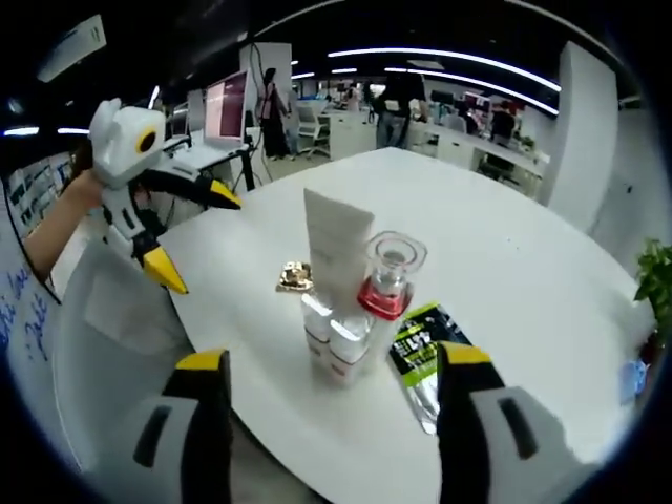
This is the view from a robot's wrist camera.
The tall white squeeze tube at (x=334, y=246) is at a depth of 160 mm.
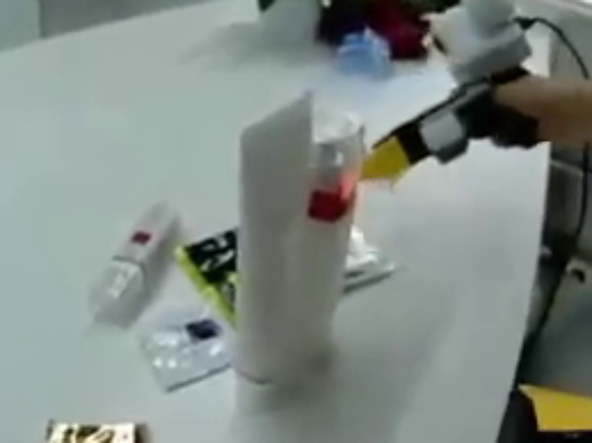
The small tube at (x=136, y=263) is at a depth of 350 mm.
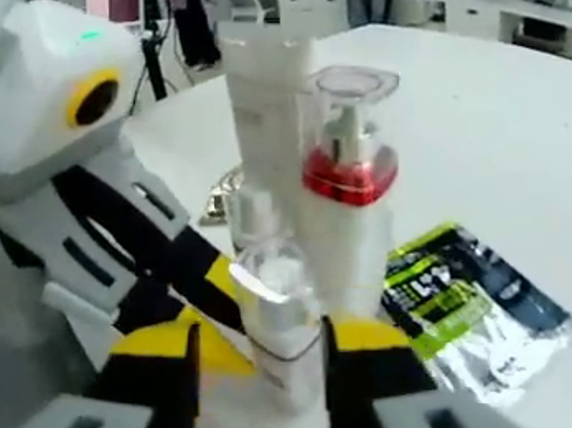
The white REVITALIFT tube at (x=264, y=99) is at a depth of 158 mm.
